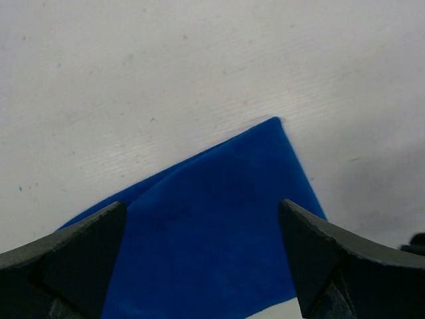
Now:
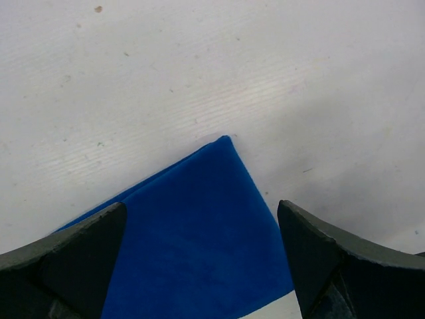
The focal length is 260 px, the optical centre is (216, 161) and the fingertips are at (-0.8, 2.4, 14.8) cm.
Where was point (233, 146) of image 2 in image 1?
[282, 128]
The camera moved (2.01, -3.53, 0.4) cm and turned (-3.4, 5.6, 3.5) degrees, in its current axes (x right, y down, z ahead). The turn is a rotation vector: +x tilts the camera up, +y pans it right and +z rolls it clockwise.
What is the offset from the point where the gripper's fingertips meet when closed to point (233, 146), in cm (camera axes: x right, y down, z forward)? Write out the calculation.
Same point in image 1: (282, 128)
Lens distortion: small
Without the rotation = (282, 128) rotated by (3.4, -5.6, -3.5) degrees = (253, 110)
Disparity in y = 110 - 146 = -36 px
Pixels from centre = 110 - 161 = -51 px
Depth = (focal length * move down - pixels from centre * move ahead) / disparity = (260 * (-3.53) - (-51) * 0.4) / (-36) = (-917.8 - (-20.4)) / (-36) = -897.4 / (-36) = 24.9 cm
Right of the camera = (x - centre x) * depth / focal length = (233 - 216) * 24.9 / 260 = 1.6 cm
Down from the camera = (y - centre y) * depth / focal length = (146 - 161) * 24.9 / 260 = -1.4 cm
From the fingertips = (right, down, depth) - fingertips = (1.6, -1.4, 24.9) - (-0.8, 2.4, 14.8) = (2.4, -3.8, 10.1) cm
Between the fingers? no
